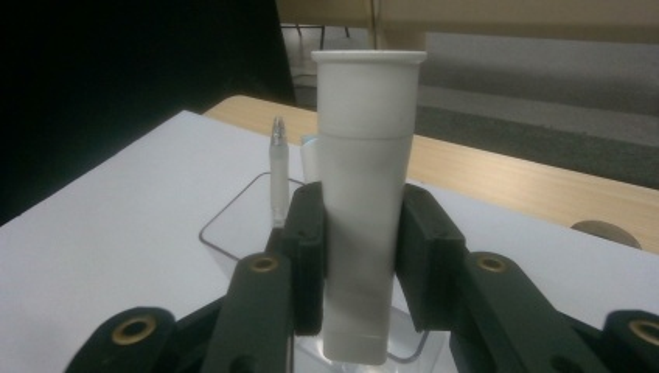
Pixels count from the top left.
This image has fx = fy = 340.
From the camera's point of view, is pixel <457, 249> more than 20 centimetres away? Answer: no
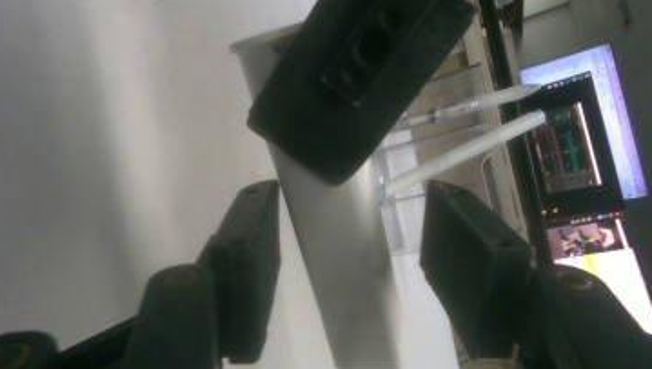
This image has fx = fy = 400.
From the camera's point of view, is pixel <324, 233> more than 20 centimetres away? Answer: no
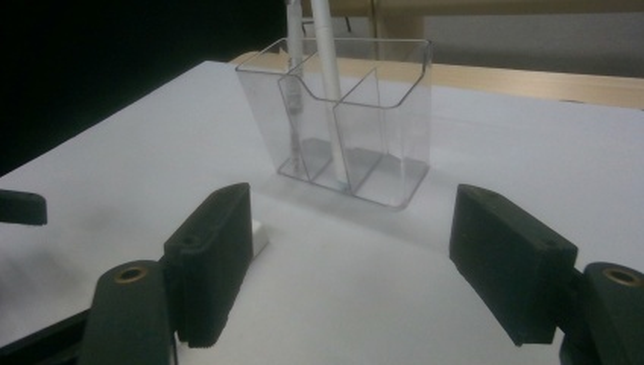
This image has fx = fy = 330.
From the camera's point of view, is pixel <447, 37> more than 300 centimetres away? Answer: no
